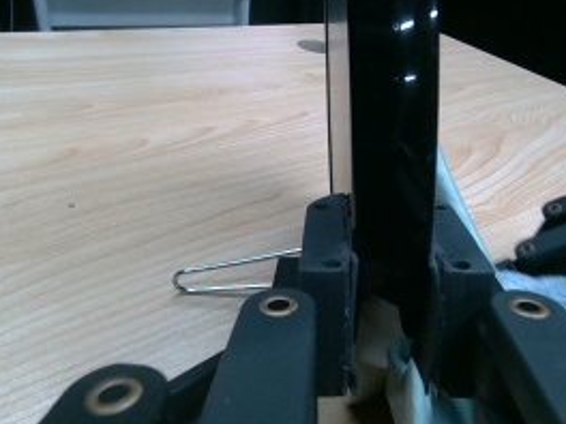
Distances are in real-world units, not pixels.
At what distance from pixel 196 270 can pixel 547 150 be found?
0.324 meters

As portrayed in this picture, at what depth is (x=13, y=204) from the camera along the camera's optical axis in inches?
10.00

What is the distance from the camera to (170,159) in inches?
12.05

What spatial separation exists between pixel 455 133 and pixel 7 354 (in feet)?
1.143

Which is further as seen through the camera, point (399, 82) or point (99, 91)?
point (99, 91)

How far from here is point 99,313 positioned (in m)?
0.203

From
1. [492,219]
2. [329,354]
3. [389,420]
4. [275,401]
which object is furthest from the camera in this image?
[492,219]

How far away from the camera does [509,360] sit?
6.2 cm

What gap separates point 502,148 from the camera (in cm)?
37.6

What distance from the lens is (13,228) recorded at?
240 mm

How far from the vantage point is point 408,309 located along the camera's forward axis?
0.084 meters

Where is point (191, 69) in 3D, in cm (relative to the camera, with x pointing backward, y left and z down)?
(-43.4, 8.2, -13.0)

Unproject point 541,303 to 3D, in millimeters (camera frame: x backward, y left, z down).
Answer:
(-69, -41, 14)

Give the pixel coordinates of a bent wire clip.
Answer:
[206,266]

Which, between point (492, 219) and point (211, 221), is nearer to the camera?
point (211, 221)

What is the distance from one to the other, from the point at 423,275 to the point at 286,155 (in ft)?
0.827

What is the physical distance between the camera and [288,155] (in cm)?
32.7

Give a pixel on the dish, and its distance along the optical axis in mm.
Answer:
(393,112), 71 mm

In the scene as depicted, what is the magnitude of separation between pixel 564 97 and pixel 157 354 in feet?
1.743
